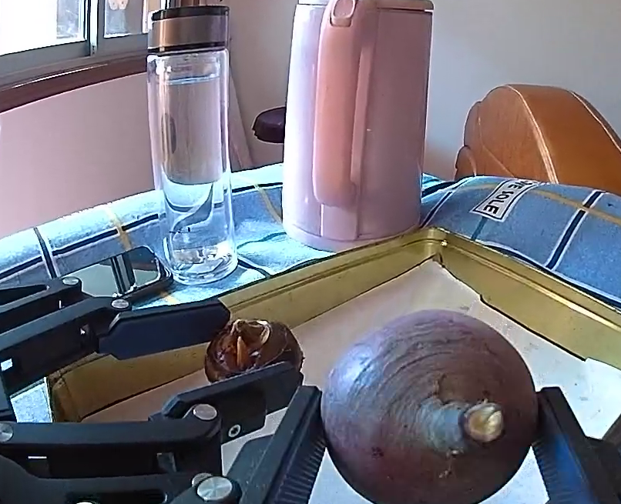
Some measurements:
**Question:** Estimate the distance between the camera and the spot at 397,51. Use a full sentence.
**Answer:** The camera depth at the spot at 397,51 is 349 mm.

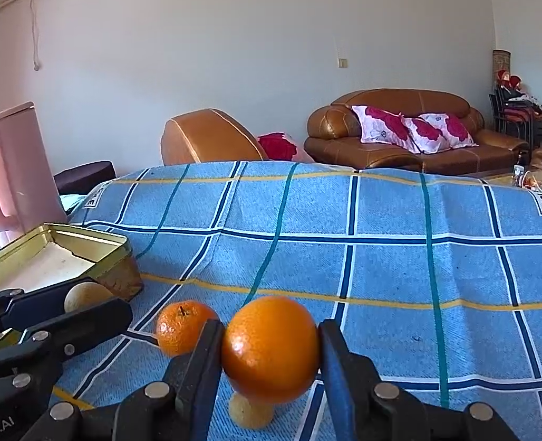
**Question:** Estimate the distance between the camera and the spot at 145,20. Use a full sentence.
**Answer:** The camera depth at the spot at 145,20 is 1967 mm.

